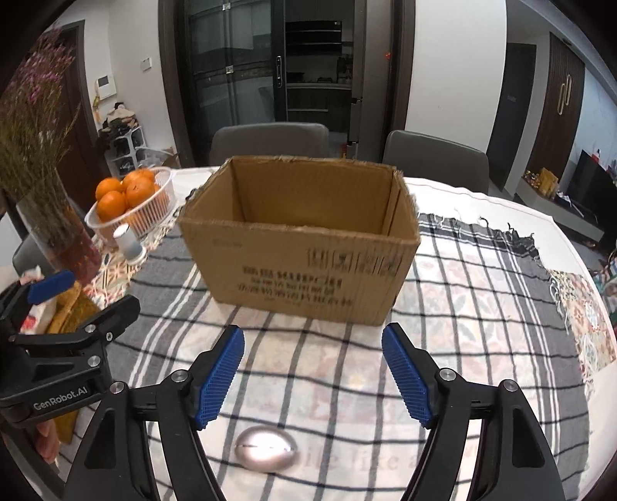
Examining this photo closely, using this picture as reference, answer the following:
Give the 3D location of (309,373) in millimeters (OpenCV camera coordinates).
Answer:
(-3, 123, 252)

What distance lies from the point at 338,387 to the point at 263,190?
280 mm

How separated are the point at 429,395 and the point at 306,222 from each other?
0.32m

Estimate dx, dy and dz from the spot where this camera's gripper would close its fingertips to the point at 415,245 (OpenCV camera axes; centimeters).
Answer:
(8.4, -5.3, 5.3)

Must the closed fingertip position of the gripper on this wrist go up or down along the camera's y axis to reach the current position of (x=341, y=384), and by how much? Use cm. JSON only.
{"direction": "down", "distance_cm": 9.7}

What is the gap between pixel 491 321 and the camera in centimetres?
28.3

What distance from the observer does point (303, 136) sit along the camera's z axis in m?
0.59

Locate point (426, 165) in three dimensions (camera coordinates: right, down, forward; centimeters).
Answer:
(33.8, -29.4, 59.9)

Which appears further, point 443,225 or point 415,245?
point 443,225

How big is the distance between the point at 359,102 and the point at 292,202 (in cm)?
140.2

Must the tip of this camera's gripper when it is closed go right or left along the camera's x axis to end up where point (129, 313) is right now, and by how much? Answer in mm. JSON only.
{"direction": "left", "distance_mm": 112}

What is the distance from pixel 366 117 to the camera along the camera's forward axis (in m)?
1.33

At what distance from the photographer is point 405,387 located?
0.08m

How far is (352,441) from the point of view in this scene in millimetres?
195

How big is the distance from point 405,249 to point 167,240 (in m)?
0.43

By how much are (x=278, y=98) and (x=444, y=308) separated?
146.1 centimetres

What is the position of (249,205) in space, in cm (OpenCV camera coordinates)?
(-9.8, -9.3, 35.4)

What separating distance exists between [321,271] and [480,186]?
691 mm

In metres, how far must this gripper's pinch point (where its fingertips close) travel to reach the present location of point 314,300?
0.13

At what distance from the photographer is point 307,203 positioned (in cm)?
33.7

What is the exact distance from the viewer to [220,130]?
1.985 feet

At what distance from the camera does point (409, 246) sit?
0.602 feet

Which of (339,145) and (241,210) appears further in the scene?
(339,145)

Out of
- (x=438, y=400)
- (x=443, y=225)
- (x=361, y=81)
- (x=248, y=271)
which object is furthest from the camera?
(x=361, y=81)

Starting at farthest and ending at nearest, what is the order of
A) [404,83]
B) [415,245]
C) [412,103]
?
[412,103] → [404,83] → [415,245]

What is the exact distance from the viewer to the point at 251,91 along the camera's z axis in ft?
3.88
